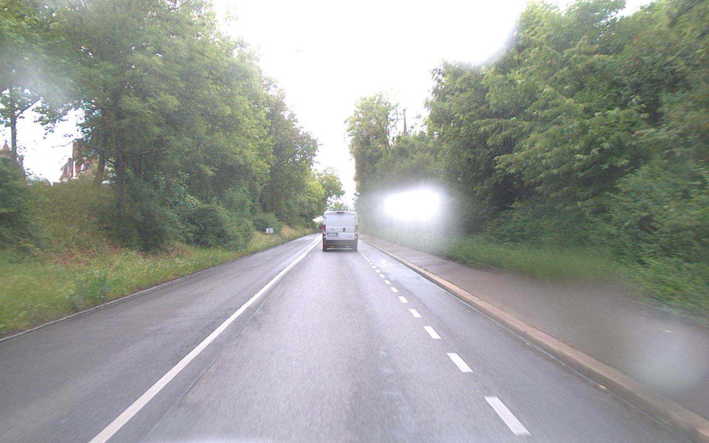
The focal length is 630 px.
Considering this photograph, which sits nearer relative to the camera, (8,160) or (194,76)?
(8,160)

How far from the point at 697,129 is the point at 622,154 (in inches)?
93.9

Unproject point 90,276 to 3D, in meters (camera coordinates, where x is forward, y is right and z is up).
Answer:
(15.15, -6.31, -1.26)

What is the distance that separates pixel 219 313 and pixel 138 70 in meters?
12.5

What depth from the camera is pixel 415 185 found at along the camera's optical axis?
109 ft

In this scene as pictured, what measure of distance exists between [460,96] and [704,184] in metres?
9.76

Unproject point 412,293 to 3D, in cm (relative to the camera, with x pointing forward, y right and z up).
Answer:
(1379, 127, -151)

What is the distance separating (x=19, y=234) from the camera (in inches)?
585

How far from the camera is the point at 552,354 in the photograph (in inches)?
298

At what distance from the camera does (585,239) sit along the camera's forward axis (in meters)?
13.4

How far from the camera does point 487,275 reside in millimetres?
15821

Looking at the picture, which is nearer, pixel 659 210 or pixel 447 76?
pixel 659 210

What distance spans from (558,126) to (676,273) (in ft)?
16.2

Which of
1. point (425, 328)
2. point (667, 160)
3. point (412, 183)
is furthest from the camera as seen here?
point (412, 183)

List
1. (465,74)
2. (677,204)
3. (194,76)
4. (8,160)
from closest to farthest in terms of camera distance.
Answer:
(677,204)
(8,160)
(465,74)
(194,76)

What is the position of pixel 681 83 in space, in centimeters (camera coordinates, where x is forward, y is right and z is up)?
(1259, 652, 263)

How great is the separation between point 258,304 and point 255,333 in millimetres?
3429

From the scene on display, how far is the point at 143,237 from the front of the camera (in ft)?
82.9

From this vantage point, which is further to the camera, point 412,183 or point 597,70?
point 412,183

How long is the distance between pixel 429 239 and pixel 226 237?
10.4 meters

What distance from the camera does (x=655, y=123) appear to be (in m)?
12.8

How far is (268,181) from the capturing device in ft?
236

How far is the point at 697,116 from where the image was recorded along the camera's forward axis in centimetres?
997
